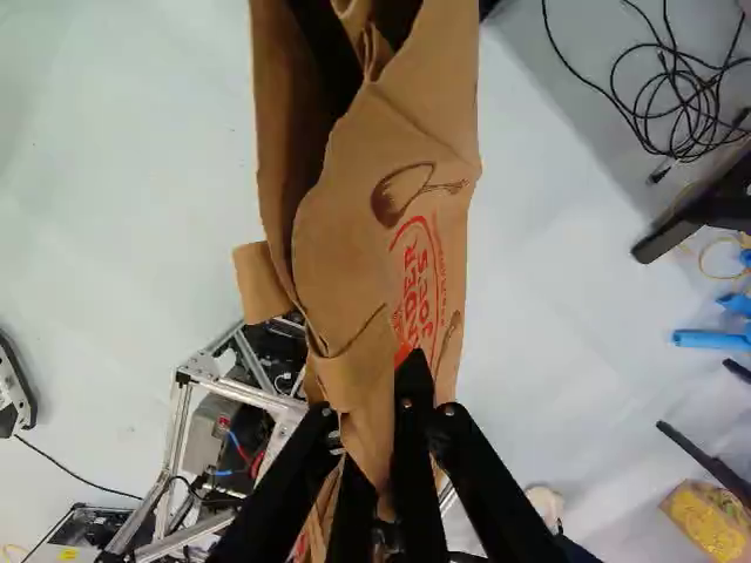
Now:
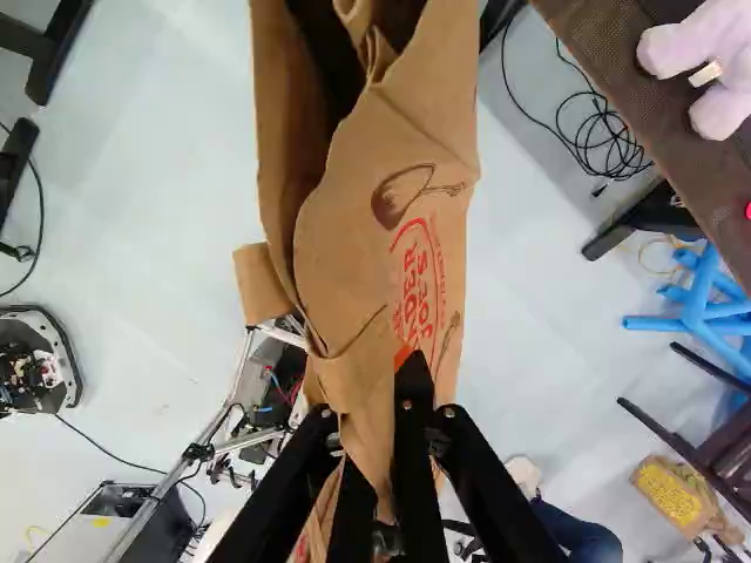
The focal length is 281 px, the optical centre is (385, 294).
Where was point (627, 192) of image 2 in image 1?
[694, 178]
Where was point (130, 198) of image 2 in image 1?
[66, 186]
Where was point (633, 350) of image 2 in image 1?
[680, 368]
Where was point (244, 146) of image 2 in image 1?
[200, 115]
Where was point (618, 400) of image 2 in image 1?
[658, 424]
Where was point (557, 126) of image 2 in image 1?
[612, 87]
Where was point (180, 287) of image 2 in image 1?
[134, 295]
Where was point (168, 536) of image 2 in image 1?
out of view
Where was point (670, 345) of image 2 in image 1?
[723, 362]
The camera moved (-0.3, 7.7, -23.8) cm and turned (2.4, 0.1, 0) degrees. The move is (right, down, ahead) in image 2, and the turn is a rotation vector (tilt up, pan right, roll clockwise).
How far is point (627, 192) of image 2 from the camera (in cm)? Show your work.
Match in image 1: (694, 178)
Lens distortion: too large to triangulate
Estimated depth ~ 109.7 cm
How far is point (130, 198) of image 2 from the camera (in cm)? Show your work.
Match in image 1: (66, 186)
Lens distortion: too large to triangulate
Estimated depth ~ 113.6 cm
